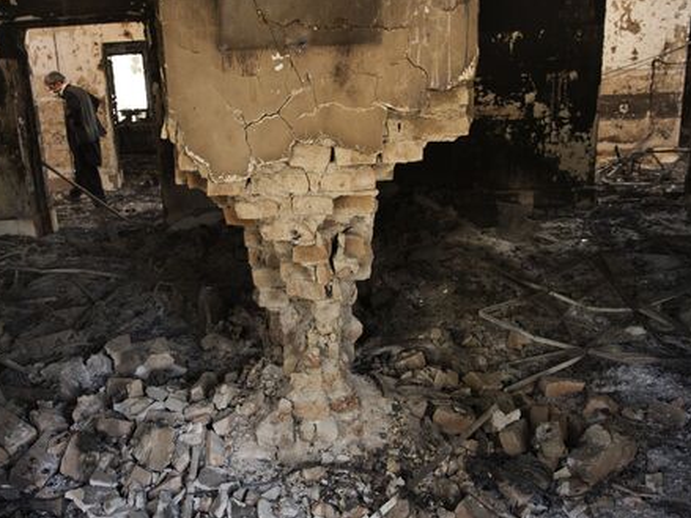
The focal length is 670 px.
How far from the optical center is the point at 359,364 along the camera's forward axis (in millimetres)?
4174

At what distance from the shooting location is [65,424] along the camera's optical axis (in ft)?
12.0

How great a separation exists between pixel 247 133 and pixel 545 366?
2473mm

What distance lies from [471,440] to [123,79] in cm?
1082

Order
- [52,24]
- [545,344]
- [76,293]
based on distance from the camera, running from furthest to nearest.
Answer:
[52,24] > [76,293] > [545,344]

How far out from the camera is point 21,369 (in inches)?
166

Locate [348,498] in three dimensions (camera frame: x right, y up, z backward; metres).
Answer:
(0.01, -1.15, -3.23)

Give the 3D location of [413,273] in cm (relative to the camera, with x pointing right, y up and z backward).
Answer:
(55, -12, -561)

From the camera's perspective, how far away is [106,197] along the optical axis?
9.53 m

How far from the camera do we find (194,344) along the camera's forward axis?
14.9 ft

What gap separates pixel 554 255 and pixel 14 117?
18.6 feet

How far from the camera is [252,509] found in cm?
316

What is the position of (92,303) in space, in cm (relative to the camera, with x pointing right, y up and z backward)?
(-206, -36, -536)

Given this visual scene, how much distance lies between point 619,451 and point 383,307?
2.00m

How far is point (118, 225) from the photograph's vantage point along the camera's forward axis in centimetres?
792

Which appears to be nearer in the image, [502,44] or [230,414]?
[230,414]

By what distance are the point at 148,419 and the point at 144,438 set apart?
0.23 meters

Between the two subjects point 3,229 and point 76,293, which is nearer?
point 76,293

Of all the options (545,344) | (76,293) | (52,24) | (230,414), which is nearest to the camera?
(230,414)

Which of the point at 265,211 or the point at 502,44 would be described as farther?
the point at 502,44

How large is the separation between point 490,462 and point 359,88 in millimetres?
1979

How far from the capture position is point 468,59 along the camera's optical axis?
3.09 m

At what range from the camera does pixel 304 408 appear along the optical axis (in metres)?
3.55
